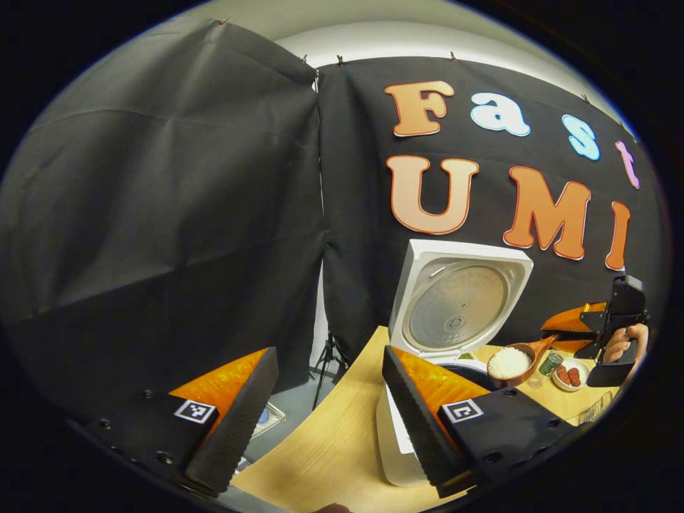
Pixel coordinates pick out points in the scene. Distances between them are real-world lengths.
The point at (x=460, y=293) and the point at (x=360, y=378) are 379 millimetres apart.
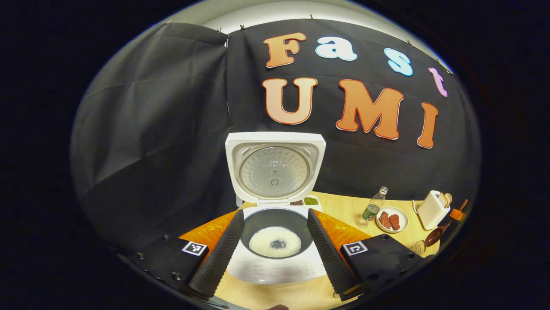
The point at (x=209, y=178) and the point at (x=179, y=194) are 260 millimetres apart.
